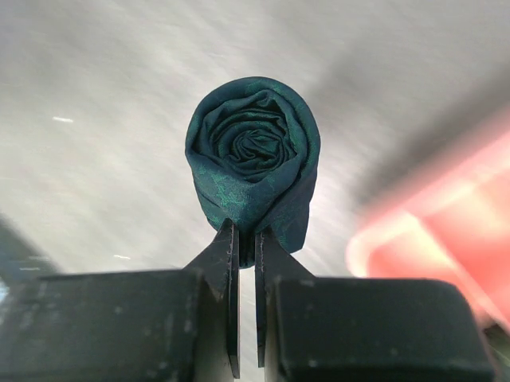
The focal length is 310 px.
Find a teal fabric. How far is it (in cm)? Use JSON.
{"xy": [253, 139], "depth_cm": 14.1}
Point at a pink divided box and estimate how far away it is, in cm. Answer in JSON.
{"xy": [440, 227], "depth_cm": 30.7}
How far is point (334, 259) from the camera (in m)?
0.344
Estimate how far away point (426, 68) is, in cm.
27.5
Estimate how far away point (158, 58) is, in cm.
32.6
